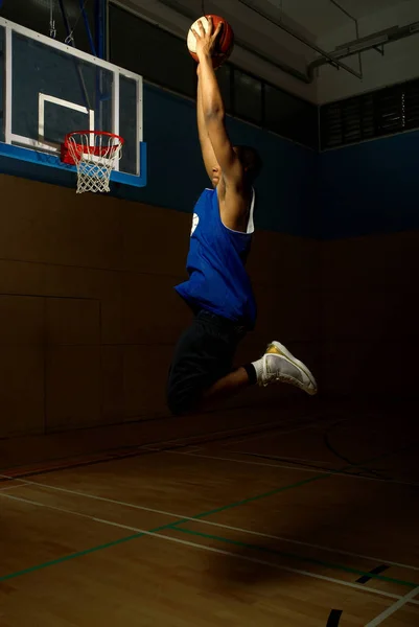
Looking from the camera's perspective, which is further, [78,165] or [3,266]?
[3,266]

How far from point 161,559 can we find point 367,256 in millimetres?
7701

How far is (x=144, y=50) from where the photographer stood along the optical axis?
306 inches

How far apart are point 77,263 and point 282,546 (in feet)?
15.2

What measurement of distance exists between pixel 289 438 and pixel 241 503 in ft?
8.40

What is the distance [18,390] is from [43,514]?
2911 mm

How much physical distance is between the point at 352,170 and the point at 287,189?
112 cm

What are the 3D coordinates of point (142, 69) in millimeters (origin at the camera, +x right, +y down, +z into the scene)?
(-831, -3032, 7762)

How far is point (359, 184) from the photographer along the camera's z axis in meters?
10.1

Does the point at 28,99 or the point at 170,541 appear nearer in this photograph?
the point at 170,541

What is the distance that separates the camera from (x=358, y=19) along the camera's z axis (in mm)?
9688

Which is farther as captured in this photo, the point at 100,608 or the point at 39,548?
the point at 39,548

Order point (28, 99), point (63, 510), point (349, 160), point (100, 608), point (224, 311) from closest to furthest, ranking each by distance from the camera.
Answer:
1. point (100, 608)
2. point (224, 311)
3. point (63, 510)
4. point (28, 99)
5. point (349, 160)

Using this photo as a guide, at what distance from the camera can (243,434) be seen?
6875mm

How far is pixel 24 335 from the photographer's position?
6590mm

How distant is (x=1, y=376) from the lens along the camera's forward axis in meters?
6.39

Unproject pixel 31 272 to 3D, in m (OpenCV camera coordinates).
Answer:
(-1.90, -0.44, 6.67)

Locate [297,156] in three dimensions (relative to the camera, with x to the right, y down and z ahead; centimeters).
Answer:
(143, -257, 1020)

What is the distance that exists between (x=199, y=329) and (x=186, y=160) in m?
5.82

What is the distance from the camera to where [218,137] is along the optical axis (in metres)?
2.91

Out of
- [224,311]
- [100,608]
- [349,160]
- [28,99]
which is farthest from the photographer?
[349,160]

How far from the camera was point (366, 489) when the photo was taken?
4.42 m

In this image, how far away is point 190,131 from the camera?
8469mm
